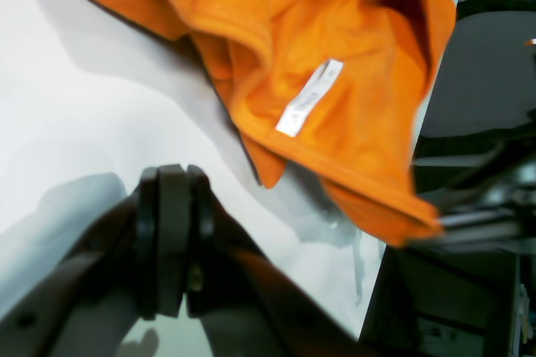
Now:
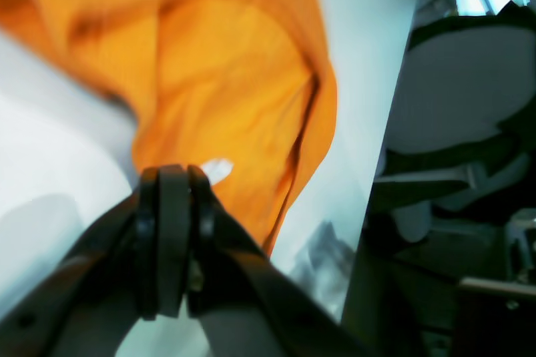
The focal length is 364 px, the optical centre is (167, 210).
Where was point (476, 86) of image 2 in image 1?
[515, 69]
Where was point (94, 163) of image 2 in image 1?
[122, 87]
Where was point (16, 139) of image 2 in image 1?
[26, 39]
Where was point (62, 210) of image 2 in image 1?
[80, 140]
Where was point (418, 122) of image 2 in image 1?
[448, 104]
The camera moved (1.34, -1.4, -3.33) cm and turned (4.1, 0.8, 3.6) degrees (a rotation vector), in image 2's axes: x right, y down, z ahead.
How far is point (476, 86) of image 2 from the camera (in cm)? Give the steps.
Same point in image 1: (515, 69)
Lens distortion: too large to triangulate
Depth ≈ 117.5 cm
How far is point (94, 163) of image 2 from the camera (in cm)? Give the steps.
Same point in image 1: (122, 87)
Lens distortion: small
Corrected for the turn = (122, 87) rotated by (-4.1, -0.8, -3.6) degrees = (111, 118)
Shift in y = 118 - 163 = -45 px
Pixels from centre = 118 - 210 = -92 px
Depth = (focal length × move down - pixels from centre × move ahead) / shift = (364 × (-1.4) - (-92) × (-3.33)) / (-45) = (-509.6 - 306.36) / (-45) = -815.96 / (-45) = 18.1 cm
